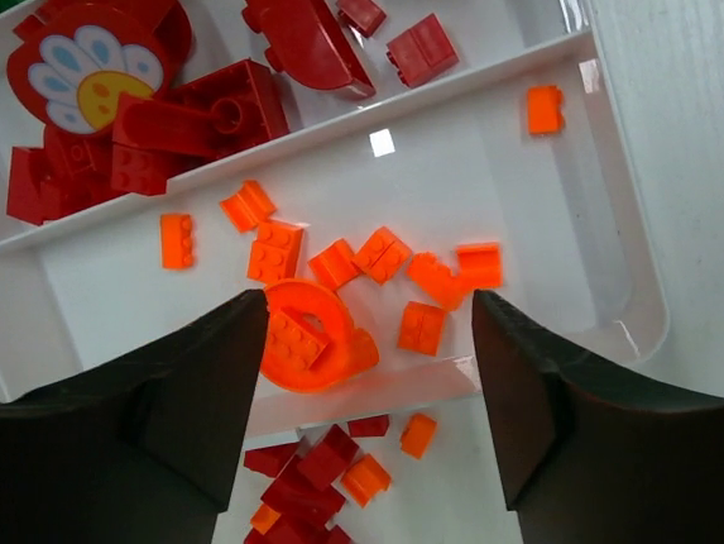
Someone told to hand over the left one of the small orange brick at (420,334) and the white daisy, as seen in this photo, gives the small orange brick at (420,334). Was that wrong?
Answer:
Yes
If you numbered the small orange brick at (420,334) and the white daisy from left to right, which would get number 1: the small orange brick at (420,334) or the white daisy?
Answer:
The white daisy
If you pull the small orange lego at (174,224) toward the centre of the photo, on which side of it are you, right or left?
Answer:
Right
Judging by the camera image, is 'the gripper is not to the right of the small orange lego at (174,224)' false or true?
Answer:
False
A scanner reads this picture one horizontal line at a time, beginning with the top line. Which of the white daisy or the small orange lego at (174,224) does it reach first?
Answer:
The white daisy
